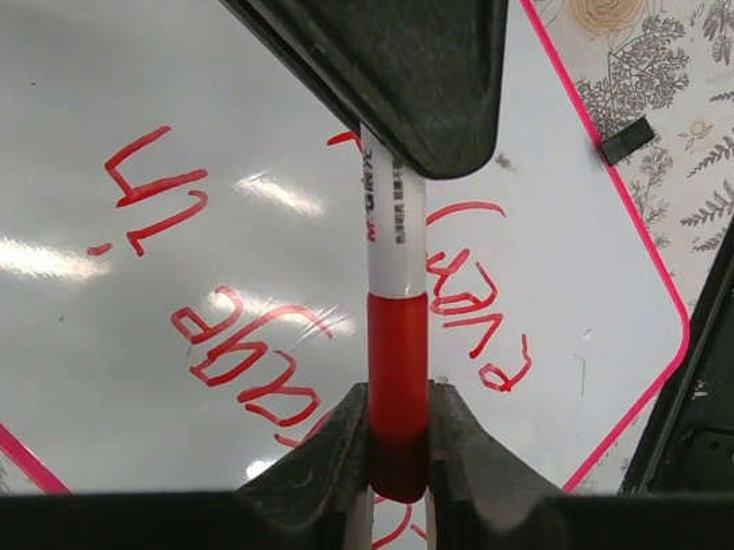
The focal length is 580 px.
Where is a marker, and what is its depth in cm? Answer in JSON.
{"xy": [391, 183], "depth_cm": 9.4}
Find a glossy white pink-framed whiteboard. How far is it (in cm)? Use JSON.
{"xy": [25, 97], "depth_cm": 19.7}
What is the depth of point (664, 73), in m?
0.325
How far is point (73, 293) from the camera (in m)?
0.206
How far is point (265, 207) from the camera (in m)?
0.236
